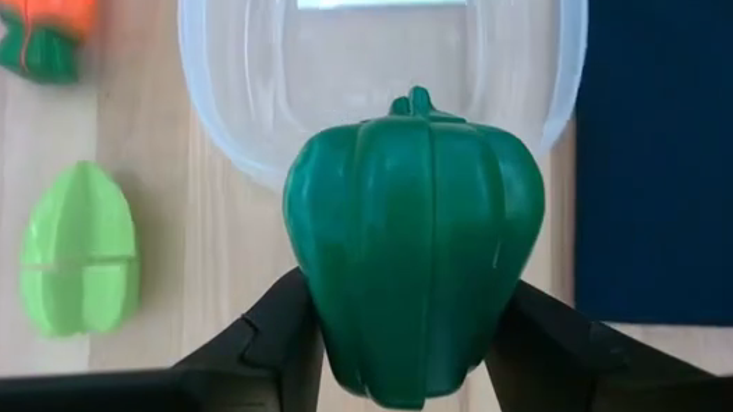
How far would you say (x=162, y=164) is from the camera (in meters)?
0.232

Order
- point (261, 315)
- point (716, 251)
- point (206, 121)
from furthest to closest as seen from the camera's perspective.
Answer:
point (716, 251) > point (206, 121) > point (261, 315)

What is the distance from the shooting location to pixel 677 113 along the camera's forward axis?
0.223 m

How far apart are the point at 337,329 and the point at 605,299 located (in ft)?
0.617

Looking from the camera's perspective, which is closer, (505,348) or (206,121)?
(505,348)

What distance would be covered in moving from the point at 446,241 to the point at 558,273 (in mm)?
180

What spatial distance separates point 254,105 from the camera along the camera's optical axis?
9.18 inches

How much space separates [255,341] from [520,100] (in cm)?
20.6

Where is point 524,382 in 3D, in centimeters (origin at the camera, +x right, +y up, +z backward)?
(2.8, -3.1, -7.8)

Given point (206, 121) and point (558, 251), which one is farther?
point (558, 251)

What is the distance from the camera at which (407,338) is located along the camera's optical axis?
0.083 metres

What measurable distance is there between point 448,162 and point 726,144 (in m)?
0.223

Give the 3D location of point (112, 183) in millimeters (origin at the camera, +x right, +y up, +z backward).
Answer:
(-118, 11, -209)

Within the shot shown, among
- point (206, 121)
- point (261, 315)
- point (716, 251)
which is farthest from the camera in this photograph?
point (716, 251)

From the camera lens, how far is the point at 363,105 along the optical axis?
23.2cm

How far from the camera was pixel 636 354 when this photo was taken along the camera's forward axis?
0.063 m

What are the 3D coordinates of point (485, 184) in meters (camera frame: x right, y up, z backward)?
(0.020, 0.004, -0.077)

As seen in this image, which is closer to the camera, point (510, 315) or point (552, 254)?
point (510, 315)

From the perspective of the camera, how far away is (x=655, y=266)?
0.725ft

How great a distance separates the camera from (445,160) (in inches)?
3.09

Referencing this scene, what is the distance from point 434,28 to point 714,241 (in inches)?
6.97

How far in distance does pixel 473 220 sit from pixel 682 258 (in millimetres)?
204

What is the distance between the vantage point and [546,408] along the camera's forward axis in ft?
0.233
